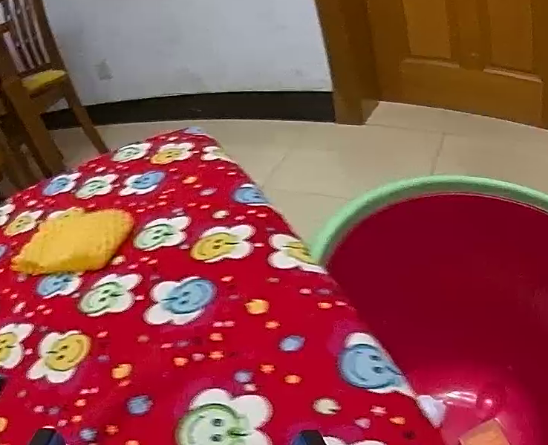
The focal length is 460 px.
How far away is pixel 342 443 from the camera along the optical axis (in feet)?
0.516

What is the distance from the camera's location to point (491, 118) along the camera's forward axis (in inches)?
62.57

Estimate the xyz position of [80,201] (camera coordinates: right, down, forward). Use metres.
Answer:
(-0.162, -0.022, 0.365)

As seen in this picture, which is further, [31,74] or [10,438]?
[31,74]

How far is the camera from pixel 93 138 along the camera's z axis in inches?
70.88

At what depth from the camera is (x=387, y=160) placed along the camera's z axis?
56.64 inches

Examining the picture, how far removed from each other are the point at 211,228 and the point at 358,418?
0.160 meters

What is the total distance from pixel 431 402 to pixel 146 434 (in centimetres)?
32.1

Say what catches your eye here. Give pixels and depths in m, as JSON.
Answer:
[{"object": "red bin", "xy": [535, 324], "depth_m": 0.344}]

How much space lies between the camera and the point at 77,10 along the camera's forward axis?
6.031 ft

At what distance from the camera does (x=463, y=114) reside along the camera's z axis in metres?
1.636

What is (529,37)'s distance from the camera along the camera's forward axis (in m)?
1.351

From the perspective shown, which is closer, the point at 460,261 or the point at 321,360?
the point at 321,360

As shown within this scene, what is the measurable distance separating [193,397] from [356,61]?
1589 millimetres

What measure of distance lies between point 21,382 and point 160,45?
6.107 feet

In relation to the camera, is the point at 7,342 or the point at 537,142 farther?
the point at 537,142

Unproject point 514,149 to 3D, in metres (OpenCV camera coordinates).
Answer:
(0.823, -0.281, 1.398)

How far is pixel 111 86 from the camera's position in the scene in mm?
2084
